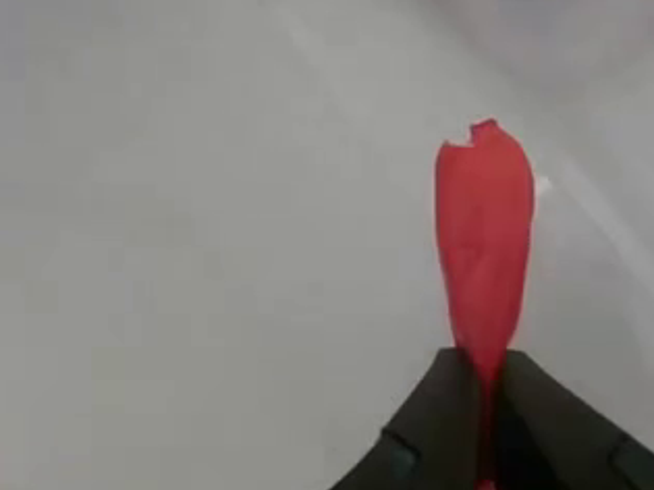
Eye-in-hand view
For the surface at (366, 169) and the surface at (549, 445), whose distance to the camera is larger?
Answer: surface at (366, 169)
Tell me whether the surface at (366, 283) is closer to the camera than the surface at (25, 50).
Answer: Yes.
distance from camera to the surface at (594, 61) in metres? Digits only.
Answer: 0.19
